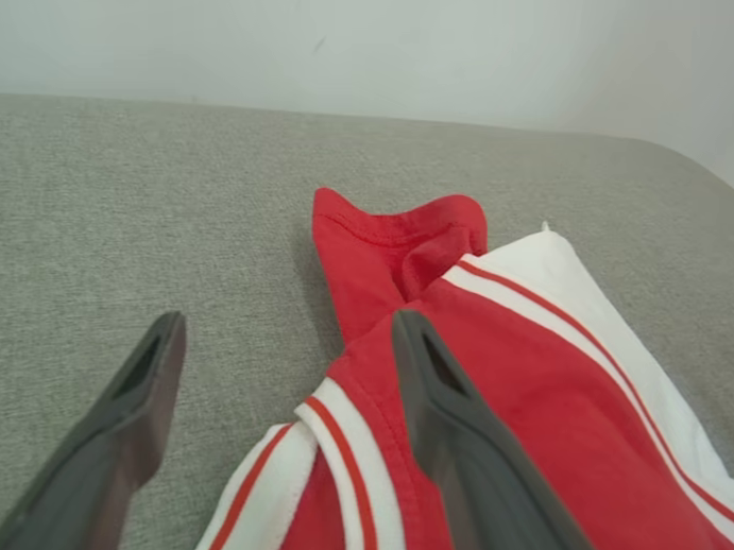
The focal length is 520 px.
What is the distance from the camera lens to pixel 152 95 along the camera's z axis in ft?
1.457

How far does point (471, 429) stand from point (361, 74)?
512 millimetres

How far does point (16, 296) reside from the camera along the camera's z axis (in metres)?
0.169

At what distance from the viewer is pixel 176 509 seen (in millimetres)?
146

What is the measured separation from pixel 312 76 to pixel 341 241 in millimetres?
344

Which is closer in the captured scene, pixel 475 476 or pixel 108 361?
pixel 475 476

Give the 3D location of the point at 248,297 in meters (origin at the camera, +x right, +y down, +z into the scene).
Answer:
(-0.050, 0.009, 0.211)

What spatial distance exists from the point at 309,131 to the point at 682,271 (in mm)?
270

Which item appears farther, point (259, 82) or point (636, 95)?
point (636, 95)

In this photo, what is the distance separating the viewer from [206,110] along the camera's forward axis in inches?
13.08

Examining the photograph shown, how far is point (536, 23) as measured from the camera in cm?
59.6

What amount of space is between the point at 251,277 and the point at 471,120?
19.71 inches

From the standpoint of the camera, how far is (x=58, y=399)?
0.152 metres

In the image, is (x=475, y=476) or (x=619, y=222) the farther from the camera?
(x=619, y=222)

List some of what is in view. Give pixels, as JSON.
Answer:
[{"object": "garment", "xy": [507, 407]}]

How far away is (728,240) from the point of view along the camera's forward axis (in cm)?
46.9

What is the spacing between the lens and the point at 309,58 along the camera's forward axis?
0.497 meters

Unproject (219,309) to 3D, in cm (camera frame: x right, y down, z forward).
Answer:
(-5.9, 1.4, 20.1)
